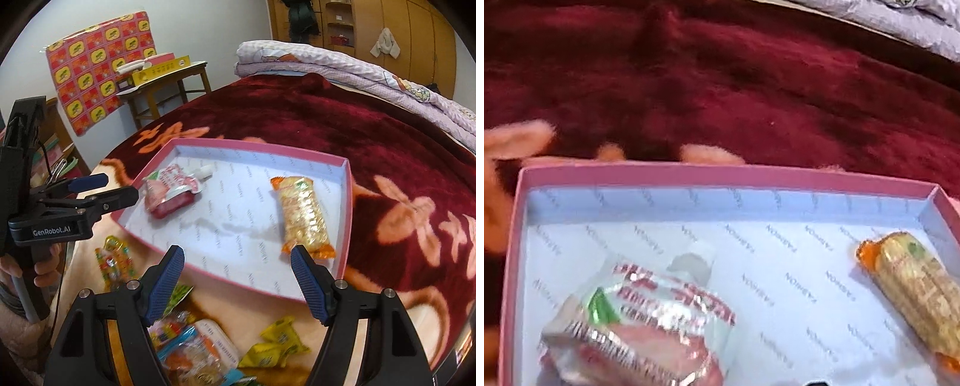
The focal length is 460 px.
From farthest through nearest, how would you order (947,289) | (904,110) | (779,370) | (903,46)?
(903,46)
(904,110)
(947,289)
(779,370)

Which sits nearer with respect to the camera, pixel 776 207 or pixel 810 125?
pixel 776 207

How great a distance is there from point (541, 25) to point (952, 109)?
1.860 ft

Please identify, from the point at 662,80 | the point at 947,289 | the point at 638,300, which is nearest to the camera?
the point at 638,300

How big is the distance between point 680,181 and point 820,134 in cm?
19.8

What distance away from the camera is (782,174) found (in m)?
0.272

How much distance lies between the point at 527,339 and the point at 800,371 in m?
0.130

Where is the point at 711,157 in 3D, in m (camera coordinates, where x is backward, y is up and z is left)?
(-0.323, 0.026, 0.006)

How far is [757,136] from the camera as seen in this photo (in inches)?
14.43

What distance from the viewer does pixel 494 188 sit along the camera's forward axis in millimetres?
237

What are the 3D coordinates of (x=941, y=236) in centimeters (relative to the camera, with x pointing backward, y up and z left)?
(-30.2, -2.5, -16.1)

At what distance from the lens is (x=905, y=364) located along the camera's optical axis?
22.5cm

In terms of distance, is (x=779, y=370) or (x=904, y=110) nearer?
(x=779, y=370)

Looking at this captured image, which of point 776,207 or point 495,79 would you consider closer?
point 776,207

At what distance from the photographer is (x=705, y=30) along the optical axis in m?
0.563

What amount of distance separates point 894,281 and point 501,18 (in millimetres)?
532

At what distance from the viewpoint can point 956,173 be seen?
0.443 meters

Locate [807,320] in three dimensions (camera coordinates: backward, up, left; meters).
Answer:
(-0.230, -0.065, -0.047)

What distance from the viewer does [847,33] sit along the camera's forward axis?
0.703m

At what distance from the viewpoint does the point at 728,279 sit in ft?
0.776

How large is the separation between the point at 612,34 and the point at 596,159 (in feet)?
0.863

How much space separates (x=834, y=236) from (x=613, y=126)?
17.5 cm

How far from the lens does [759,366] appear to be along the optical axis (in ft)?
0.664
